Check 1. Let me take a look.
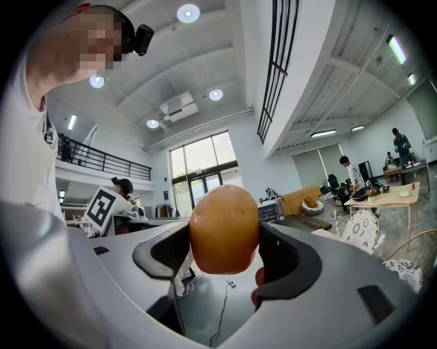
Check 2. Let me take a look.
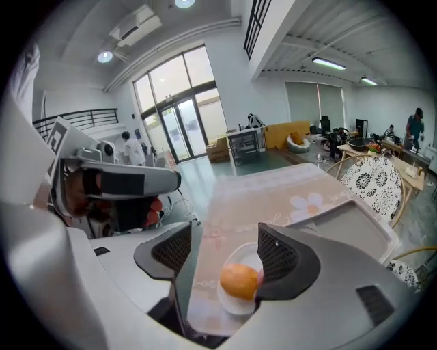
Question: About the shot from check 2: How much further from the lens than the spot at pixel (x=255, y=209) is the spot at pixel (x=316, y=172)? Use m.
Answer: 0.07 meters

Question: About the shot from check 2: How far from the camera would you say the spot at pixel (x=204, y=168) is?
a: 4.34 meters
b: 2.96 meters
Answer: b

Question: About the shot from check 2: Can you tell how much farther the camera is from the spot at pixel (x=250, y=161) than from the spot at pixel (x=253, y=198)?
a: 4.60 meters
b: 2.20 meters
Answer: b

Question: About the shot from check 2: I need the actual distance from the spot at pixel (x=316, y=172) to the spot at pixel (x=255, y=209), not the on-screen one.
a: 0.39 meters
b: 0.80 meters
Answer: a

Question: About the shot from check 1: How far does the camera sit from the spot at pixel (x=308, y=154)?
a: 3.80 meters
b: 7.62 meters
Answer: a

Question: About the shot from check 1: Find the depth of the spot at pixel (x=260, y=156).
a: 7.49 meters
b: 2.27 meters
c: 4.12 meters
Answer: c

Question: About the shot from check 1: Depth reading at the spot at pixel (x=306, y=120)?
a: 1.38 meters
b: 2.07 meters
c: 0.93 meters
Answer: b

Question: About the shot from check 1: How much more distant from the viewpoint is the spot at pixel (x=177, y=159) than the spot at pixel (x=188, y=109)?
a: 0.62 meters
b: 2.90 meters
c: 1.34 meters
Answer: c

